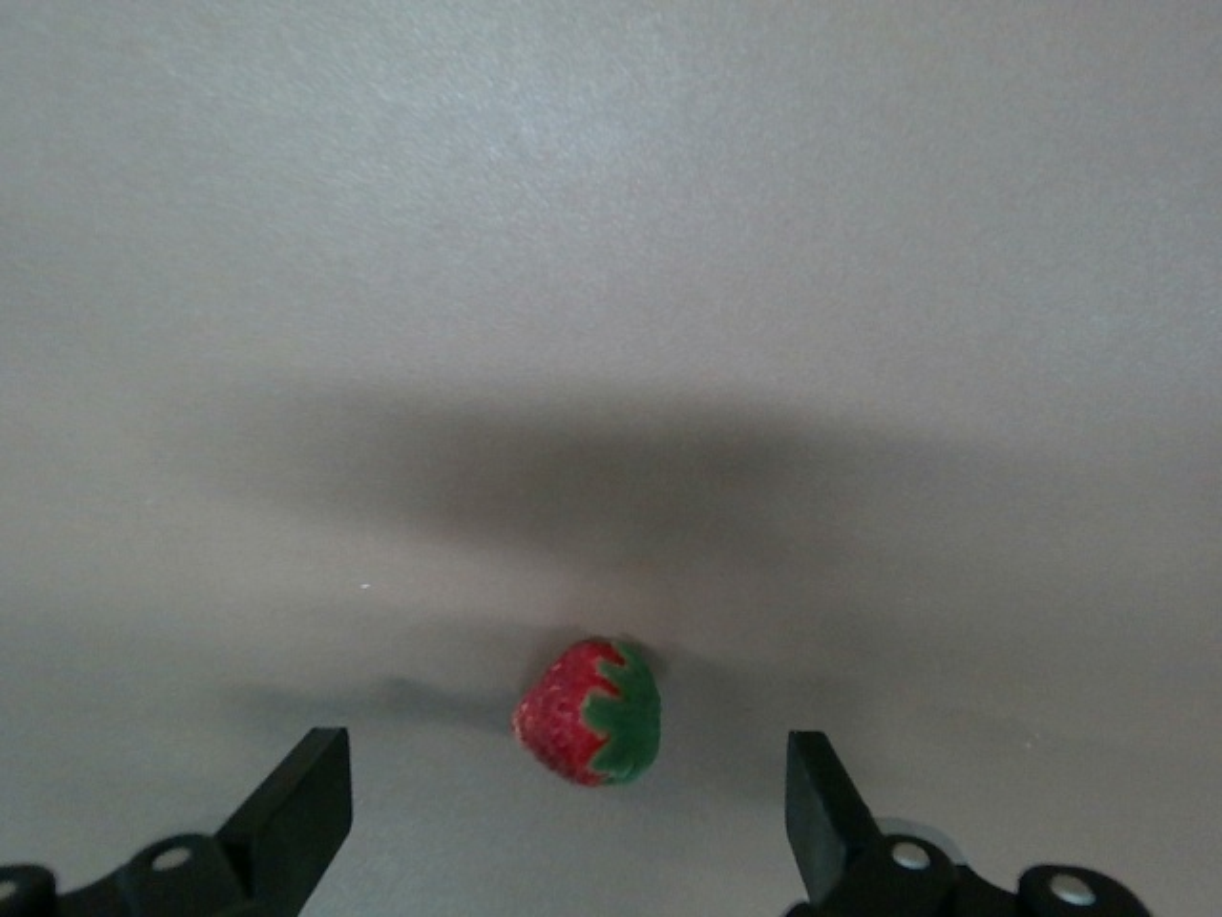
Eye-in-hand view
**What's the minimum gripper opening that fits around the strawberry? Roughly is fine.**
3cm

